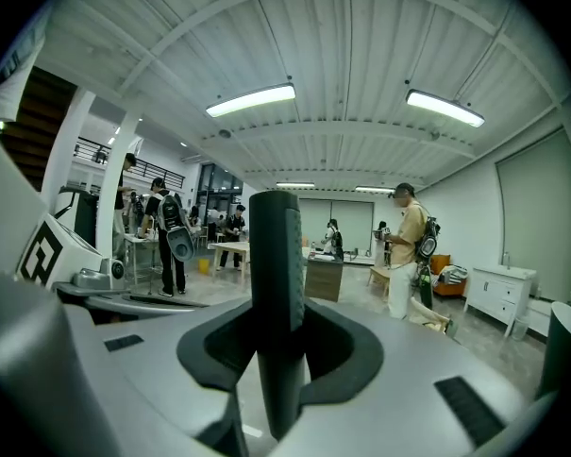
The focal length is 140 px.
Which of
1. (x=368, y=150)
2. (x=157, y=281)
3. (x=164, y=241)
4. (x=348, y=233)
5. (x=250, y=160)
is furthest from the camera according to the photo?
(x=348, y=233)

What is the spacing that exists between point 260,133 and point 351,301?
3.284 meters

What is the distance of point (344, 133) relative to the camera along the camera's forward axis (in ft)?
6.168

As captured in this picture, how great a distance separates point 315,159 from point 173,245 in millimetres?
3376

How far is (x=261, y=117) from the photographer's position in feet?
6.460

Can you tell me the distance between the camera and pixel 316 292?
1.789 m

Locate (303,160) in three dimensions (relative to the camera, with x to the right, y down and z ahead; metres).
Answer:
(0.461, -1.710, 3.404)

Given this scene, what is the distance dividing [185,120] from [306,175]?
125.91 inches

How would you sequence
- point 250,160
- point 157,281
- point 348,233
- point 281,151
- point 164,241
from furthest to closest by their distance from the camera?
point 348,233 → point 250,160 → point 281,151 → point 157,281 → point 164,241

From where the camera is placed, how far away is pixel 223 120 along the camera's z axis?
2.014m

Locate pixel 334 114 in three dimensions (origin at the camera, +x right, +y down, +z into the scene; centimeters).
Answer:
(75.1, -171.2, 175.6)

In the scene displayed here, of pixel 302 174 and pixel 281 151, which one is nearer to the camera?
pixel 281 151

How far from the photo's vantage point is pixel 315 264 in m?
1.803

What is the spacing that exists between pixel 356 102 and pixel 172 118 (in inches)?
117.36

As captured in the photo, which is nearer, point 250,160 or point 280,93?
point 280,93

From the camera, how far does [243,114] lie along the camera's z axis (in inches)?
74.86

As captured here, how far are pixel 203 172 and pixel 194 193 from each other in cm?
93.0

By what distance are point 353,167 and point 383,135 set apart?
67.01 inches

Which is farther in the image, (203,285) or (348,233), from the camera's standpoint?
(348,233)

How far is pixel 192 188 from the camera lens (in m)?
5.214

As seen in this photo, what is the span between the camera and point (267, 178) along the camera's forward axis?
4.309m

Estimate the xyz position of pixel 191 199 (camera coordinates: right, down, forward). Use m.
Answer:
(-3.939, -1.194, 5.245)

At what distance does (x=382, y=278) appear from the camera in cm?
230.5
